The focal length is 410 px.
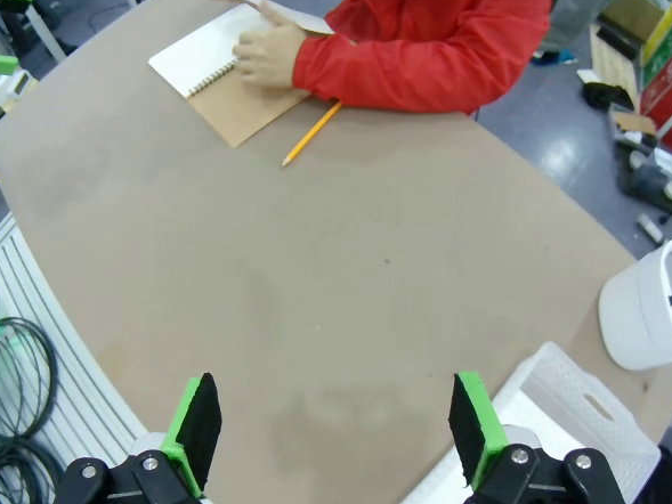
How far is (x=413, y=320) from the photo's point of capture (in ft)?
1.515

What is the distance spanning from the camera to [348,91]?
0.533 meters

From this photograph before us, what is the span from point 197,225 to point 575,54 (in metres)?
2.266

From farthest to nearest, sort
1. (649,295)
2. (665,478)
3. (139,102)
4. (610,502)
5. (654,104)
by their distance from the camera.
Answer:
(654,104), (665,478), (139,102), (649,295), (610,502)

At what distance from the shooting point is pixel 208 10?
67.9cm

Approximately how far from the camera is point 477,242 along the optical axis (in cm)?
49.5

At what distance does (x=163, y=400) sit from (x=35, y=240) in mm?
329

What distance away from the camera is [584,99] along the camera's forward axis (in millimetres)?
1718

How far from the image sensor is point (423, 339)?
0.454 meters

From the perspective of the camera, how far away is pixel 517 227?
50.2 centimetres

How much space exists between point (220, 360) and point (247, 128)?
12.64 inches

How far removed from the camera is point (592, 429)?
1.262 feet

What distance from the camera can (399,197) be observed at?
0.519 m

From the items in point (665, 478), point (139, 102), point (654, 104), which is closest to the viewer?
point (139, 102)

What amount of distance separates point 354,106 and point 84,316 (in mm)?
471

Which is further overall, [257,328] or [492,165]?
[492,165]

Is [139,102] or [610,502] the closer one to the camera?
[610,502]

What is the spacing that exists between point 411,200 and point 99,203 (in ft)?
1.430

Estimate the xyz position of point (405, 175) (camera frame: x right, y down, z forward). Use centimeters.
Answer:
(9.1, -10.1, 53.2)

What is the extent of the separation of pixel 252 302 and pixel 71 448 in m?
0.437

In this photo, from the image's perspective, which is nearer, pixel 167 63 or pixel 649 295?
pixel 649 295

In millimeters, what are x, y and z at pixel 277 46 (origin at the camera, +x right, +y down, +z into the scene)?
(-80, -281, 516)

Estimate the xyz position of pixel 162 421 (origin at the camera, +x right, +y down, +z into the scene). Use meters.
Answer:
(-0.202, 0.194, 0.424)
